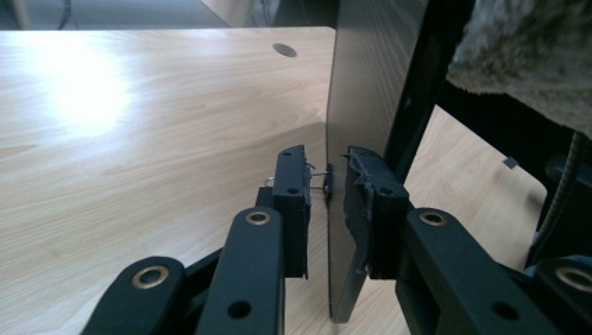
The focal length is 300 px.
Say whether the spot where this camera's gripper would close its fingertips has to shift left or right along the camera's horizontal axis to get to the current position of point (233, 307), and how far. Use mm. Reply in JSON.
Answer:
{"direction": "left", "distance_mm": 20}

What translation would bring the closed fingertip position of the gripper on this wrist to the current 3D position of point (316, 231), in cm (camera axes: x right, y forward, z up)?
(1.1, 20.1, -6.4)

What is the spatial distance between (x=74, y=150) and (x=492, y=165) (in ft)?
2.071

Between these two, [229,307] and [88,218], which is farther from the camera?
[88,218]

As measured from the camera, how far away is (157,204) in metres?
0.269

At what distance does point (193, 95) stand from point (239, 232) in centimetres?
36.0

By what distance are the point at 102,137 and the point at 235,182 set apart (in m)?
0.136

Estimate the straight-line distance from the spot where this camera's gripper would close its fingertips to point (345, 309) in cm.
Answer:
14.9

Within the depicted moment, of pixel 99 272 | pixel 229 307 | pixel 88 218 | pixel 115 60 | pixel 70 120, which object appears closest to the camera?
pixel 229 307

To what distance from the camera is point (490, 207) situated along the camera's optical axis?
0.460 metres

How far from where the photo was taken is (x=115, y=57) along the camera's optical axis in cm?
38.7

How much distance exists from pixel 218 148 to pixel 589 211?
557 mm

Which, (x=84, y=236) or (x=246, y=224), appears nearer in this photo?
(x=246, y=224)

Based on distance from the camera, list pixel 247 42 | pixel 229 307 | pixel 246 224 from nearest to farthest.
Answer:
1. pixel 229 307
2. pixel 246 224
3. pixel 247 42

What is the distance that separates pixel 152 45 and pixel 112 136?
199 millimetres

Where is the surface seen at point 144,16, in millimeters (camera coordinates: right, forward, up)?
(-869, 1725, 869)

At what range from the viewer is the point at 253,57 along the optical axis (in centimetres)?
51.6

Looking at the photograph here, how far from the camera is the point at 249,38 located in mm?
560

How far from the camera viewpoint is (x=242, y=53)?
514mm

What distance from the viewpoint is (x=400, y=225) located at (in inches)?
3.21

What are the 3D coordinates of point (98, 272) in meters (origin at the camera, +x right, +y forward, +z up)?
(-0.142, 0.216, -0.076)

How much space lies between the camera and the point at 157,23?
174.8 cm

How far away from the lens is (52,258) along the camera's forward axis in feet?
0.697

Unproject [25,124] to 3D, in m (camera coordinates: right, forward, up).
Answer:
(-0.249, 0.277, 0.039)

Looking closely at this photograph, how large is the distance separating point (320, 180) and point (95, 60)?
1.028ft

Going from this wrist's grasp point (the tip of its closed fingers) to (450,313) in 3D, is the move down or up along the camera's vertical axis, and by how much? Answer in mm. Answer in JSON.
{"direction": "down", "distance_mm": 24}

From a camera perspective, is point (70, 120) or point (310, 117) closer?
point (70, 120)
